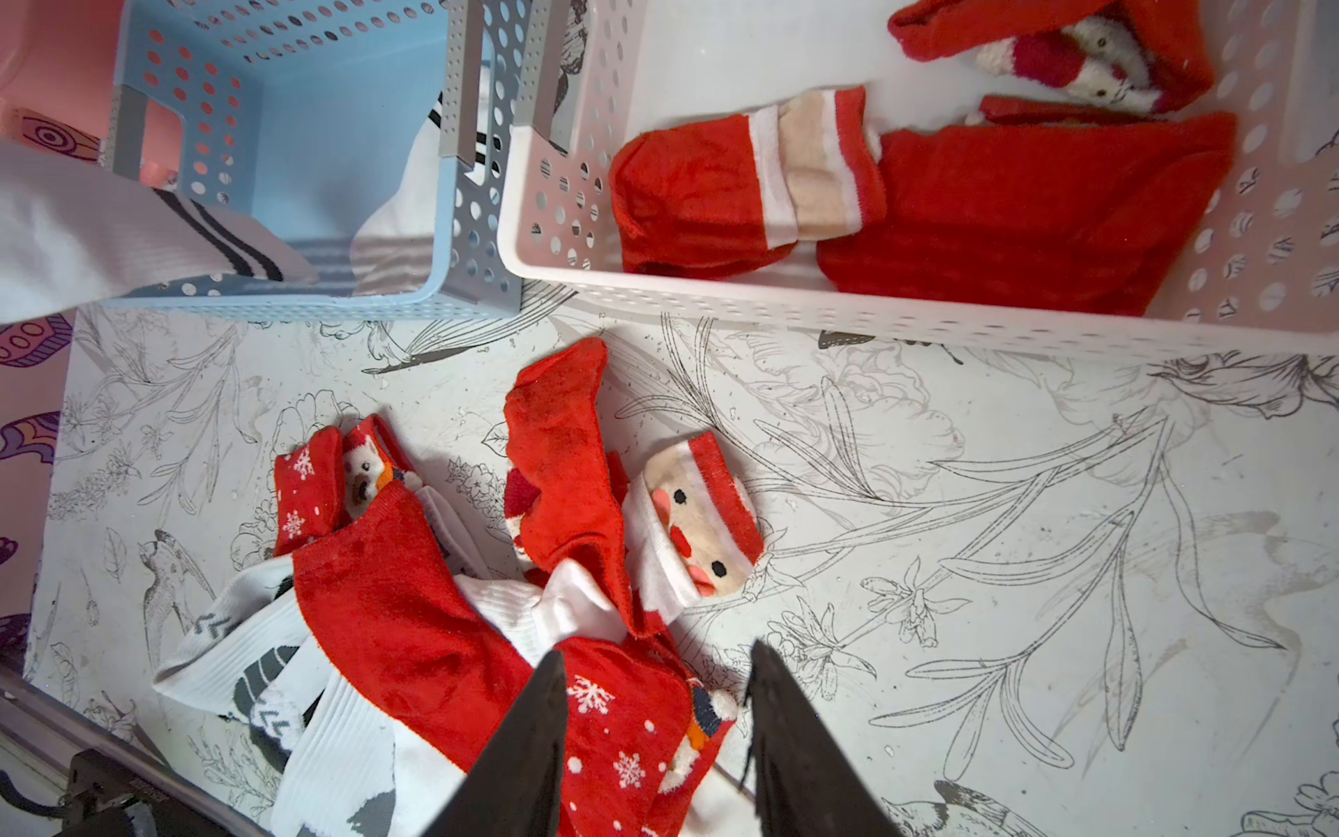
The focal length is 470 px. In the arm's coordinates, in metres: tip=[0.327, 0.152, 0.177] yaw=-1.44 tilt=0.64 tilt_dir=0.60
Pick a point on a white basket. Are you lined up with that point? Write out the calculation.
White basket: pixel (681, 59)
Where the gripper would land if it went straight down: (757, 547)
Error right in the picture ≈ -0.041 m
Error up in the picture ≈ 0.262 m
Picture right, in the arm's axes = (cos(yaw), sin(yaw)) = (cos(-1.44), sin(-1.44)) = (0.130, -0.991)
Picture up, in the arm's axes = (-sin(yaw), cos(yaw)) = (0.991, 0.130)
Move = error right · picture right + error up · picture up = -0.041 · (0.130, -0.991) + 0.262 · (0.991, 0.130) = (0.254, 0.075) m
New position = tip + move = (0.327, 0.152) + (0.254, 0.075) = (0.581, 0.227) m
Distance to move = √(0.254² + 0.075²) = 0.265 m
Lined up (within 0.02 m)? 0.265 ≥ 0.02, so no
